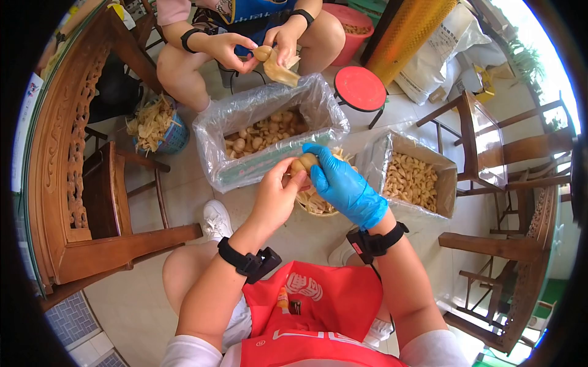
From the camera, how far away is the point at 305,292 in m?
0.472

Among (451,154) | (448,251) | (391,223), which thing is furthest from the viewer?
(451,154)

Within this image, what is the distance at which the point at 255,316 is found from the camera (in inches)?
12.67

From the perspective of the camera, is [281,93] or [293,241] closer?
[281,93]

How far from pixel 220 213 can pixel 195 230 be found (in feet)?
0.471

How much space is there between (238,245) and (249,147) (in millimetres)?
570

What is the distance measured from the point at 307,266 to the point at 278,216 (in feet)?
1.129

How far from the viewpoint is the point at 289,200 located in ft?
0.863

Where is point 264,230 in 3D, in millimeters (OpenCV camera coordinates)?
(-45, 64, 241)

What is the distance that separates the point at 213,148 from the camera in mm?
507

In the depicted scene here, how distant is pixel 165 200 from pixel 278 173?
2.587 feet

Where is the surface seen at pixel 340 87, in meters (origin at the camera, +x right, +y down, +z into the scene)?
(0.162, -0.364, 0.644)

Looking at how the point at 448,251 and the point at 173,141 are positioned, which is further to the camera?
the point at 448,251

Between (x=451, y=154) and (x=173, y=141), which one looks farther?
(x=451, y=154)

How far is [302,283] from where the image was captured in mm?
531

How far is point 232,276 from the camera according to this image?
8.99 inches

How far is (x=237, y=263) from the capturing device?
0.233 meters

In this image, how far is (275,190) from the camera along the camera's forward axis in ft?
0.849

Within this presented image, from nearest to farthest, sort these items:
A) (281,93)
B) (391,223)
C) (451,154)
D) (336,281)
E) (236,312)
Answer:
(391,223)
(236,312)
(336,281)
(281,93)
(451,154)

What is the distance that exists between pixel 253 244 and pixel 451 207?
734 mm

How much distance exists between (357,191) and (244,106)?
43.3 cm

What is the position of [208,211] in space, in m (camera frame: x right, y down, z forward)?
(-0.372, 0.122, 0.702)

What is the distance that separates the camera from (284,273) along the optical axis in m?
0.522
